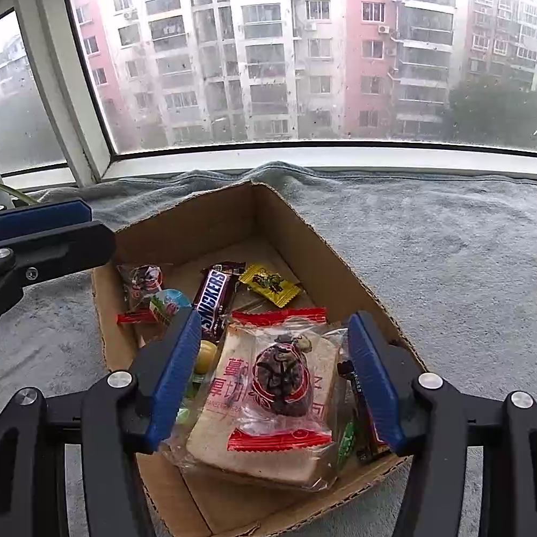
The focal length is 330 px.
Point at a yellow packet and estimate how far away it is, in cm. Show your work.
Pixel: (280, 291)
Endpoints: (246, 269), (291, 299)
Apparent span = sqrt((291 - 246)^2 + (299 - 269)^2) = 54 px
Physical span ≈ 4.6 cm
Depth = focal length * physical span / apparent span = 330 * 4.6 / 54 = 28.1 cm
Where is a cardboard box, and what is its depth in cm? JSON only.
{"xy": [244, 220], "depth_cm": 32.3}
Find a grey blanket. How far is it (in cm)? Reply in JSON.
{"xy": [432, 242], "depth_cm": 31.1}
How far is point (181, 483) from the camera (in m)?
0.162
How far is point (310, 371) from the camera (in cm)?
18.5
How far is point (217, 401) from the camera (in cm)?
18.3
